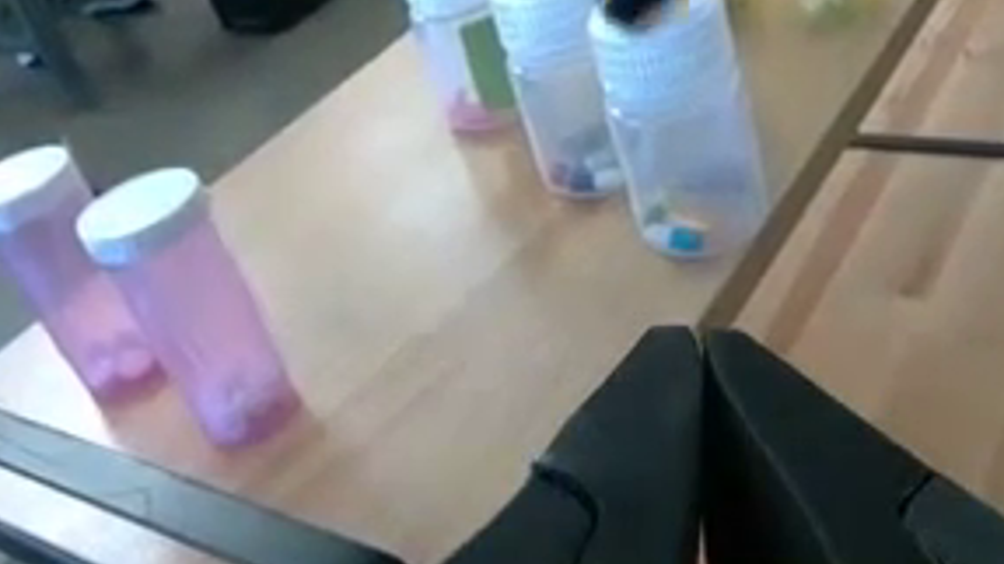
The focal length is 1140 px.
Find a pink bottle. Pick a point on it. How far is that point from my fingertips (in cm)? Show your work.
Where the fingertips would meet: at (717, 385), depth ≈ 11.0 cm
Pink bottle: at (159, 250), depth ≈ 23.3 cm
Ahead = object depth − fingertip depth = 23.3 − 11.0 = 12.3 cm
Right of the fingertips ≈ -10.3 cm
Down from the fingertips ≈ -0.6 cm
Distance = √(ahead² + right² + down²) = √(12.3² + (-10.3)² + (-0.6)²) = 16.1 cm
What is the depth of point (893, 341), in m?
0.45
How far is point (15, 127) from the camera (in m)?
3.08
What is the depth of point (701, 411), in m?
0.09
